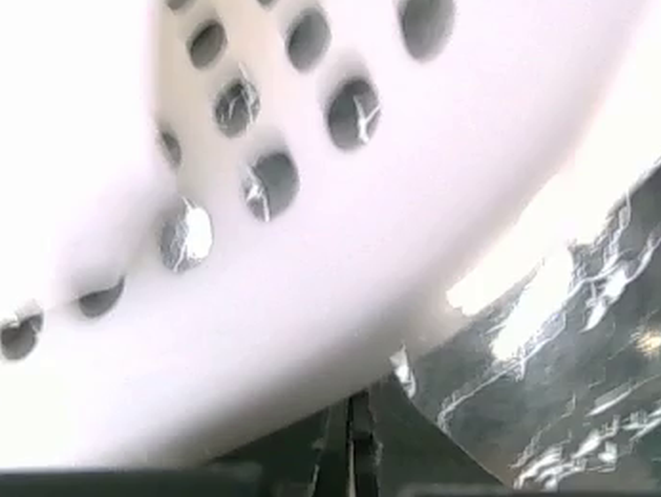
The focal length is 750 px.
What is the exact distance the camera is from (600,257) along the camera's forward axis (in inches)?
8.55

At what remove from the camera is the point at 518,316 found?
0.761ft

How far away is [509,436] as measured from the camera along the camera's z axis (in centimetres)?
29.8

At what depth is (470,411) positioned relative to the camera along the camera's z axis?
274mm

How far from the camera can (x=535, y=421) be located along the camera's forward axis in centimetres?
29.2

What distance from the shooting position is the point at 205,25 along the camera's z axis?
0.499ft
